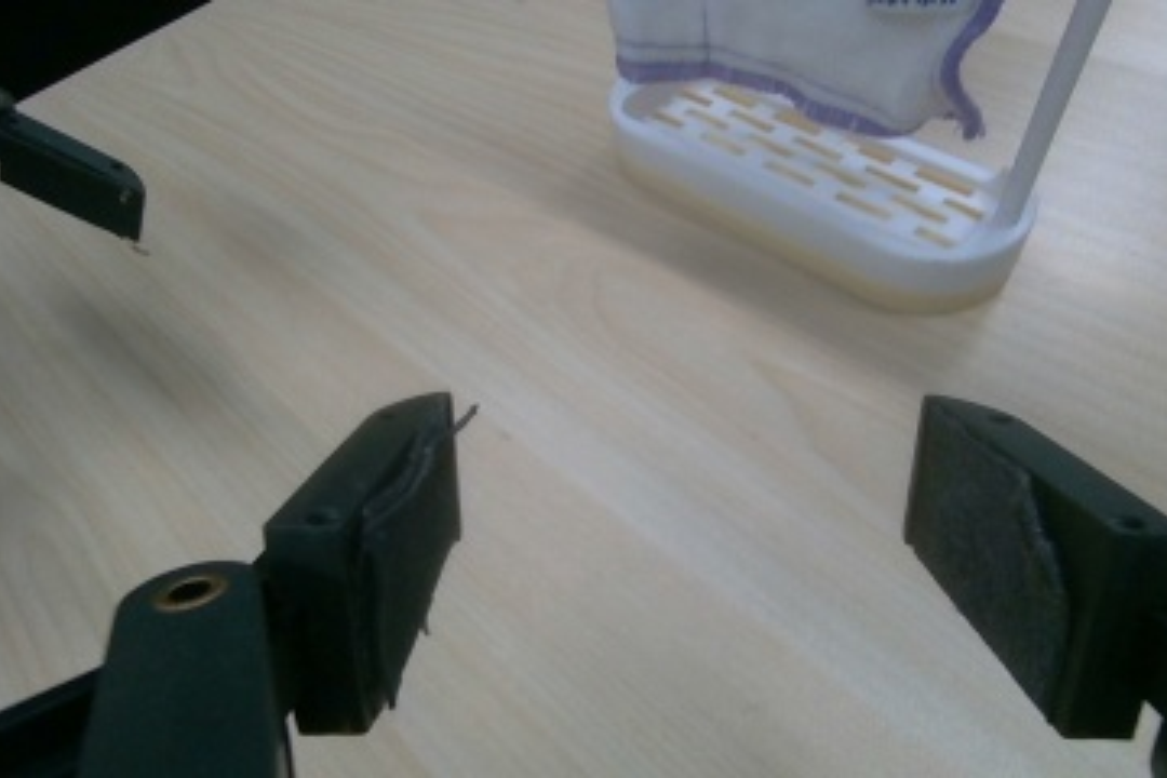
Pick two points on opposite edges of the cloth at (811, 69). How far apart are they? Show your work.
Physical size ≈ 10.1 cm
Endpoints: (620, 69), (957, 69)
Size in pixels = 957 - 620 = 337 px
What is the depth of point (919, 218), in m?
0.242
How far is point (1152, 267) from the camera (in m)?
0.233
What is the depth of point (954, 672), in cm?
16.9
